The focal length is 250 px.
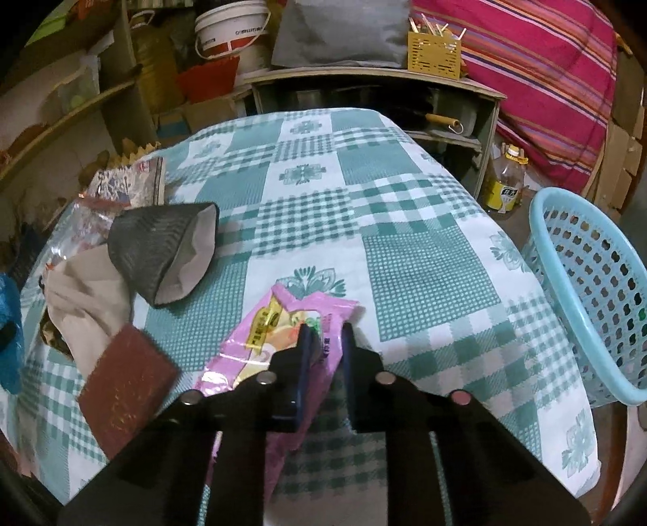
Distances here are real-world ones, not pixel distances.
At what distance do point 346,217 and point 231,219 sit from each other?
0.329 ft

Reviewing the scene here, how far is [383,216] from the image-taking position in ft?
0.620

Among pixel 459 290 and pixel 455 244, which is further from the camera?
pixel 455 244

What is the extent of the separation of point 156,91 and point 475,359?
1046 millimetres

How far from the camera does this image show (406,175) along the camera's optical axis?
0.734 feet

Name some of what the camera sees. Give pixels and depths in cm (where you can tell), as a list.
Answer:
- pink wrapper (266,344): 12.2 cm
- basket (590,291)
- table (425,251): 16.2 cm

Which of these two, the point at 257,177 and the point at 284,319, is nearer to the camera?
the point at 284,319

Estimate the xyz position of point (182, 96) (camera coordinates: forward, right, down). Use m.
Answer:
(0.697, -0.562, -0.672)

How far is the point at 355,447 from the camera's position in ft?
0.299

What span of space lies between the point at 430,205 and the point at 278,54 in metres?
0.903

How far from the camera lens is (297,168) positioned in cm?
25.4

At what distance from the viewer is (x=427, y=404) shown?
64mm

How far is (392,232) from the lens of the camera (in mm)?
176

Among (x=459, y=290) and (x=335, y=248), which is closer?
(x=459, y=290)

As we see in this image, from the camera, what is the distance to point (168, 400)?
106mm

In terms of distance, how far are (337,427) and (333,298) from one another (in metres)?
0.072

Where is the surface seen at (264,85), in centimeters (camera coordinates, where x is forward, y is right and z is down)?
(62.3, -19.0, -57.1)

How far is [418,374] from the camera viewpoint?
11.1cm
